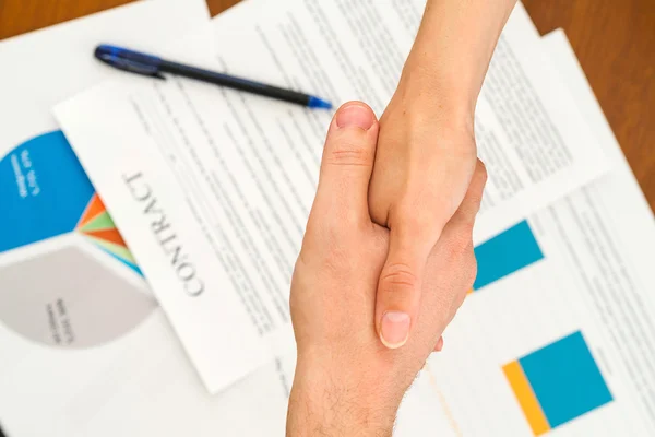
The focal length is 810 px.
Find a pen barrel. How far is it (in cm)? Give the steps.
Position in the image: (235, 83)
Endpoints: (161, 65), (309, 101)
Size in pixels = sqrt((309 - 161)^2 + (101 - 65)^2) = 152 px
Actual size ≈ 9.1 cm
Distance from the camera = focal length * actual size / size in pixels = 810 * 9.1 / 152 = 48.5 cm
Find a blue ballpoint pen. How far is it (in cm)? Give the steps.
Position in the image: (200, 74)
Endpoints: (95, 52), (331, 105)
Size in pixels = sqrt((331 - 95)^2 + (105 - 52)^2) = 242 px
Actual size ≈ 14.4 cm
Distance from the camera = focal length * actual size / size in pixels = 810 * 14.4 / 242 = 48.2 cm
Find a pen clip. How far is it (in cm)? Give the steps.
Position in the image: (131, 66)
Endpoints: (98, 56), (165, 78)
Size in pixels = sqrt((165 - 98)^2 + (78 - 56)^2) = 71 px
Actual size ≈ 4.2 cm
Distance from the camera = focal length * actual size / size in pixels = 810 * 4.2 / 71 = 47.9 cm
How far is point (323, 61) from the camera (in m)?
0.493
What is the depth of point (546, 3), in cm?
48.5
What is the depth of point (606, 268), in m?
0.491
